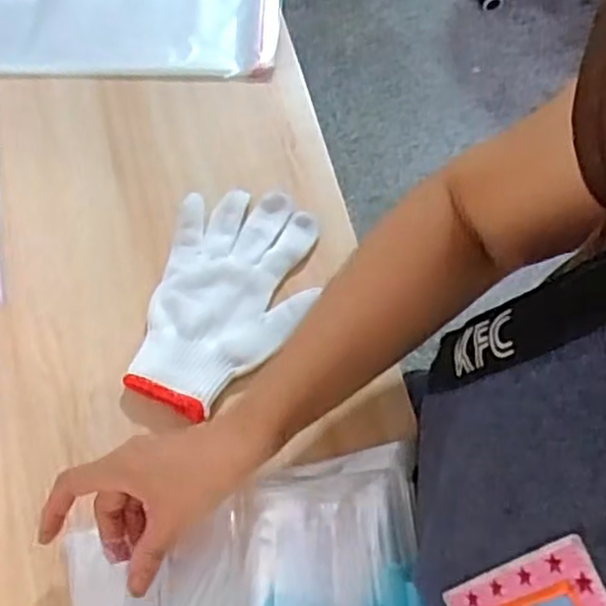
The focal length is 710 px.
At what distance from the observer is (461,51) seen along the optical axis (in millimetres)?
1792

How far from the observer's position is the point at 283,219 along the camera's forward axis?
57.7cm

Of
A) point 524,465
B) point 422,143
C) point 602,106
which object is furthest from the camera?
point 422,143

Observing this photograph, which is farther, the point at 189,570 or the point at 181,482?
the point at 189,570

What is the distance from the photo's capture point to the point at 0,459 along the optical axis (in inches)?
19.67

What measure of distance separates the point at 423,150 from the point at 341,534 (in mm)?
1311

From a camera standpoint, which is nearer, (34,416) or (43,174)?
(34,416)

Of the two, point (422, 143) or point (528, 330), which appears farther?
point (422, 143)

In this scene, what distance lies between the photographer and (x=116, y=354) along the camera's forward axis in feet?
1.743

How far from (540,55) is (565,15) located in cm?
14.8

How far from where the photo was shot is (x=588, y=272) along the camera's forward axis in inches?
10.33

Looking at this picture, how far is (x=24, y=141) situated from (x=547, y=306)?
49.4cm

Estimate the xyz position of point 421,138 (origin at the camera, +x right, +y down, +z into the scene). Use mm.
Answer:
(268, -374, 1651)

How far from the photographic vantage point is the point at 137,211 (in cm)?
59.2

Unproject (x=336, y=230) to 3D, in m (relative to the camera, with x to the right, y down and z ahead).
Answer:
(0.026, -0.059, 0.582)

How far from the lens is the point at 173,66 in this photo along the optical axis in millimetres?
641

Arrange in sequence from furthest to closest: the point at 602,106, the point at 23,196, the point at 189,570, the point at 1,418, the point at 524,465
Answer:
the point at 23,196, the point at 1,418, the point at 189,570, the point at 602,106, the point at 524,465

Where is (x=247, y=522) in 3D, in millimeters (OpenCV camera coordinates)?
(-37, 145, 461)

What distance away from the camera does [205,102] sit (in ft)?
2.086

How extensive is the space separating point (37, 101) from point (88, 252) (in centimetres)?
15.7

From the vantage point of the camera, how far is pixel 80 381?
52.4 cm

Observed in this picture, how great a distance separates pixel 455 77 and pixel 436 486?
1.569 m

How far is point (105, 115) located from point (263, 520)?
0.387 meters
